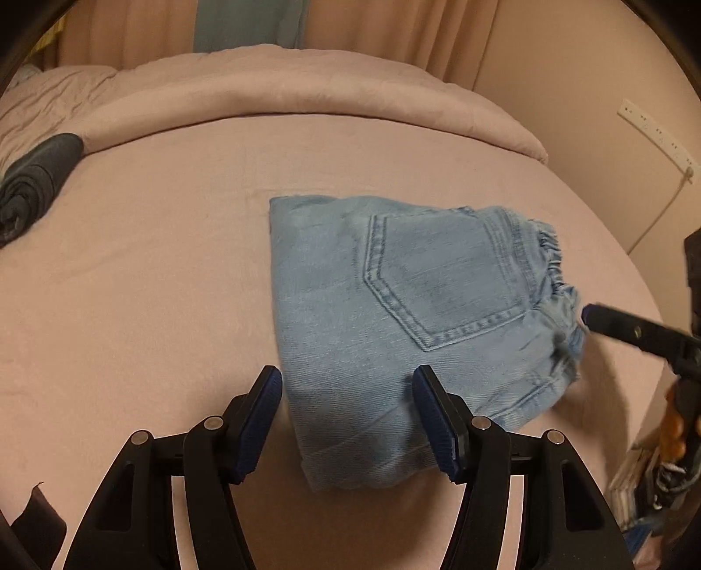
real distance point (311, 226) to point (332, 224) = 0.6 inches
line length point (450, 198) to point (387, 390) = 9.5 inches
point (387, 390) z-depth = 5.0 inches
point (450, 198) observed depth = 11.1 inches
nearest to cam (point (332, 224)|point (221, 336)) = point (221, 336)
farthest of point (311, 226) and point (327, 76) = point (327, 76)
measured depth of point (335, 158) = 11.5 inches
